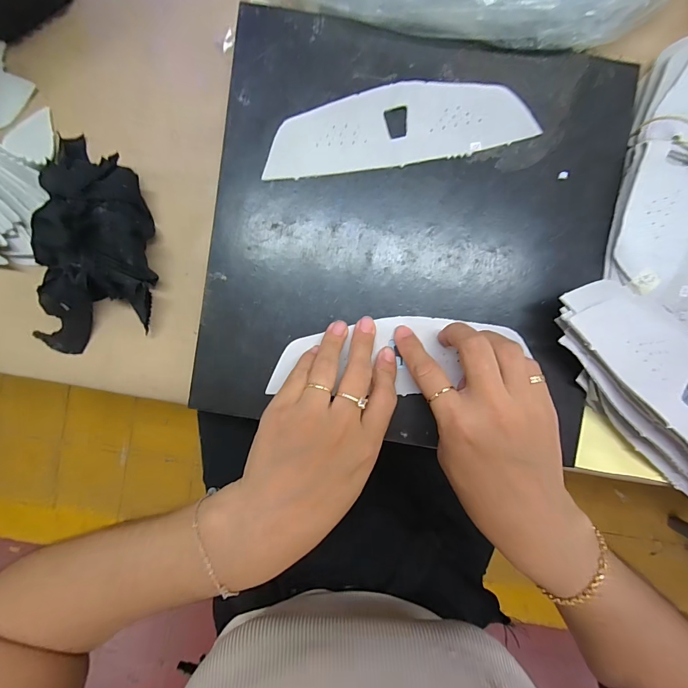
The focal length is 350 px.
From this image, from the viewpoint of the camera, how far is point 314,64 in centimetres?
26.2

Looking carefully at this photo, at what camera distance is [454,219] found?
10.44 inches

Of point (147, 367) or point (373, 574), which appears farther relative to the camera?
point (373, 574)

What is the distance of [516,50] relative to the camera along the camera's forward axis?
0.257m

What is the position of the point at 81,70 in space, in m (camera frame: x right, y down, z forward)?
(-0.214, -0.223, 0.289)

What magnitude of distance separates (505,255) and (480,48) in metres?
0.152

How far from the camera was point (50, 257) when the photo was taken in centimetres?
25.1

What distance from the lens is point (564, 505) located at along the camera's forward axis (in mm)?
209

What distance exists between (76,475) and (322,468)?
3.945ft

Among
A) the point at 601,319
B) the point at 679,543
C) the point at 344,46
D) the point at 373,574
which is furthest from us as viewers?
the point at 679,543

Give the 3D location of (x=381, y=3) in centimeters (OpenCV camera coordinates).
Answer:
(2.6, -23.8, 24.7)

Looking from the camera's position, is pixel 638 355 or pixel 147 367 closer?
pixel 638 355

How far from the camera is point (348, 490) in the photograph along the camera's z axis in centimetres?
20.7

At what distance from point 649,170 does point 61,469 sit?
1.413 meters

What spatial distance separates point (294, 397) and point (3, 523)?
1.369 metres

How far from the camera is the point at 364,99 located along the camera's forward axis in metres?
0.262

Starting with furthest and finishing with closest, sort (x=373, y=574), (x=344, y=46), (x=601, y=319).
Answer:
(x=373, y=574) > (x=344, y=46) > (x=601, y=319)

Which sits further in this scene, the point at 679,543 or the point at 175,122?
the point at 679,543

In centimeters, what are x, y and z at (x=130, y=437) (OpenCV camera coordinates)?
(-63.8, 28.0, 105.8)

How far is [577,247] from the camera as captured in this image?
267mm

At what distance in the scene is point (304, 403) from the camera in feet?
0.702

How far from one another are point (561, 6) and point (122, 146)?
1.091 feet

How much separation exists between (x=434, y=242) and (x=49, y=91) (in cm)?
33.4
